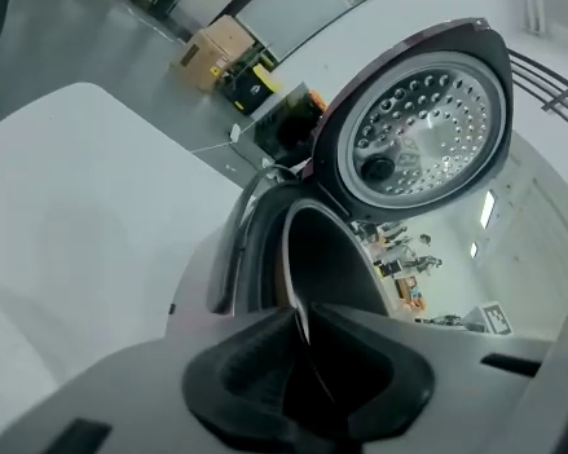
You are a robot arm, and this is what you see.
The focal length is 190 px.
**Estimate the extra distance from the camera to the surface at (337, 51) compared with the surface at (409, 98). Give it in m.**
Measured from the camera, the surface at (337, 51) sits behind the surface at (409, 98) by 1.7m.

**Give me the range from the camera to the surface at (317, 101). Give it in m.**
The depth of the surface at (317, 101) is 1.8m.

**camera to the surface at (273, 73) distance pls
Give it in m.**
The depth of the surface at (273, 73) is 2.2m.

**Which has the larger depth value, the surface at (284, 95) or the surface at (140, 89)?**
In terms of distance to the camera, between the surface at (284, 95) and the surface at (140, 89) the larger belongs to the surface at (284, 95).

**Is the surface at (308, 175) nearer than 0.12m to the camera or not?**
nope

